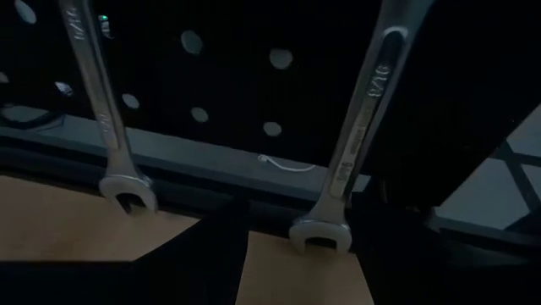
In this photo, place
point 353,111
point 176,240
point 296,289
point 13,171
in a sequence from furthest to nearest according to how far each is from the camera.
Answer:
point 13,171, point 296,289, point 353,111, point 176,240

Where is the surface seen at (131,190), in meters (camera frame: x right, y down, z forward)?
(-0.066, 0.017, 0.128)

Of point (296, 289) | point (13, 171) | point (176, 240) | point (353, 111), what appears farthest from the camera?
point (13, 171)

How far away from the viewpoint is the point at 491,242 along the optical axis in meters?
0.13

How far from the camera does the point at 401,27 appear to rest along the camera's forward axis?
2.82 inches

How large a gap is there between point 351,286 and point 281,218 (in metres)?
0.05

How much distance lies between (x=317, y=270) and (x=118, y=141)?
108 millimetres

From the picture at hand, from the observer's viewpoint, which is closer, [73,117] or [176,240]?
[176,240]

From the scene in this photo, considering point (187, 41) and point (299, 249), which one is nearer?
point (187, 41)

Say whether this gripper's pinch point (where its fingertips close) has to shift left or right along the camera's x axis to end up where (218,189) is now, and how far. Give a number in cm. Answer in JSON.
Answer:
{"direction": "left", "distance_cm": 3.7}

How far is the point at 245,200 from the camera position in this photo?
0.323ft

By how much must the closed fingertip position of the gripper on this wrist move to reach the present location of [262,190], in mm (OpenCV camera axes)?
(-15, 0, 29)

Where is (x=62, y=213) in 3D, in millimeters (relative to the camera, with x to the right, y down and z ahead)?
(-109, 31, 142)

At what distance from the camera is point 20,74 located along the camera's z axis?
0.12m

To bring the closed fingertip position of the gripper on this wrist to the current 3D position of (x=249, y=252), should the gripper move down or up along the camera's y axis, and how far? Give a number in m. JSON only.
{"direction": "down", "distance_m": 0.030}

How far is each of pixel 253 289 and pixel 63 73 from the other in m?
0.13

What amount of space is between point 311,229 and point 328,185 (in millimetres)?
26

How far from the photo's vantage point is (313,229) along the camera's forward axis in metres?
0.12

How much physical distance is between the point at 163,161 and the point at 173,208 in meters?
0.03

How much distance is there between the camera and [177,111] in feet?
0.39

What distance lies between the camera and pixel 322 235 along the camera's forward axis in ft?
0.42

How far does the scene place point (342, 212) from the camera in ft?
0.38

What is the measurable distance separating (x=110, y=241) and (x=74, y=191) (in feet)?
0.13

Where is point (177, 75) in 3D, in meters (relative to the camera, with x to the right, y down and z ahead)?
(-0.036, -0.030, 0.105)

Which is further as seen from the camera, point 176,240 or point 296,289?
point 296,289

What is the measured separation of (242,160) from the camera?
13.8 centimetres

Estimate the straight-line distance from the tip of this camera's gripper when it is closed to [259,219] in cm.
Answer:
3.6
